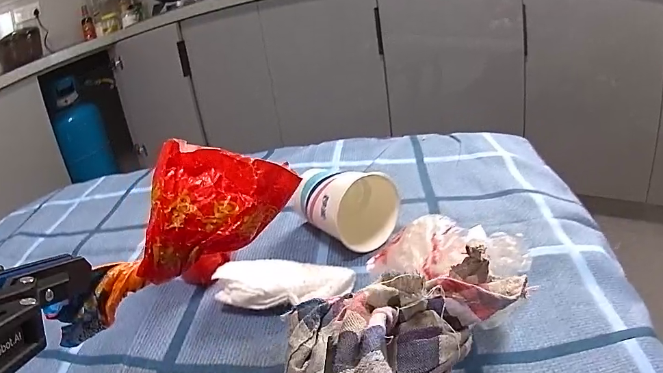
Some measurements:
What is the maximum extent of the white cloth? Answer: About 0.106 metres.
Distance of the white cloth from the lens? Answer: About 0.312 metres.
